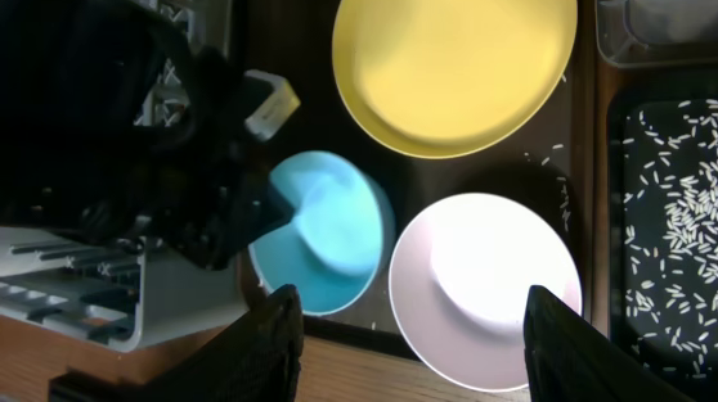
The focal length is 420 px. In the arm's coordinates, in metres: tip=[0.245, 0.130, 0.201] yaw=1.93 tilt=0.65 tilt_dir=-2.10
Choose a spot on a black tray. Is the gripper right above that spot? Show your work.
Black tray: at (653, 95)
Going straight down, the gripper lands at: (538, 241)
Error right in the image ≈ 0.067 m
Error up in the image ≈ 0.092 m
Image right, in the arm's axes = (cos(yaw), sin(yaw)) = (cos(1.93), sin(1.93)) = (-0.352, 0.936)
Image up, in the arm's axes = (-sin(yaw), cos(yaw)) = (-0.936, -0.352)
Move = error right × image right + error up × image up = 0.067 × (-0.352, 0.936) + 0.092 × (-0.936, -0.352) = (-0.110, 0.030) m
Goal = tip + move = (0.245, 0.130) + (-0.110, 0.030) = (0.135, 0.160) m
Distance to move = √((-0.110)² + 0.030²) = 0.114 m
Lined up (within 0.02 m)? 0.114 ≥ 0.02, so no
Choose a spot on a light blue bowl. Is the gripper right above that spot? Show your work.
Light blue bowl: at (324, 254)
Going straight down, the gripper lands at: (538, 241)
Error right in the image ≈ -0.181 m
Error up in the image ≈ -0.023 m
Image right, in the arm's axes = (cos(yaw), sin(yaw)) = (cos(1.93), sin(1.93)) = (-0.352, 0.936)
Image up, in the arm's axes = (-sin(yaw), cos(yaw)) = (-0.936, -0.352)
Move = error right × image right + error up × image up = -0.181 × (-0.352, 0.936) + (-0.023) × (-0.936, -0.352) = (0.085, -0.161) m
Goal = tip + move = (0.245, 0.130) + (0.085, -0.161) = (0.330, -0.031) m
Distance to move = √(0.085² + (-0.161)²) = 0.182 m
Lined up (within 0.02 m)? 0.182 ≥ 0.02, so no
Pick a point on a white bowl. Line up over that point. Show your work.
White bowl: at (479, 249)
Going straight down, the gripper lands at: (538, 241)
Error right in the image ≈ -0.043 m
Error up in the image ≈ -0.009 m
Image right, in the arm's axes = (cos(yaw), sin(yaw)) = (cos(1.93), sin(1.93)) = (-0.352, 0.936)
Image up, in the arm's axes = (-sin(yaw), cos(yaw)) = (-0.936, -0.352)
Move = error right × image right + error up × image up = -0.043 × (-0.352, 0.936) + (-0.009) × (-0.936, -0.352) = (0.024, -0.037) m
Goal = tip + move = (0.245, 0.130) + (0.024, -0.037) = (0.269, 0.093) m
Distance to move = √(0.024² + (-0.037)²) = 0.044 m
Lined up already (within 0.02 m)? 0.044 ≥ 0.02, so no
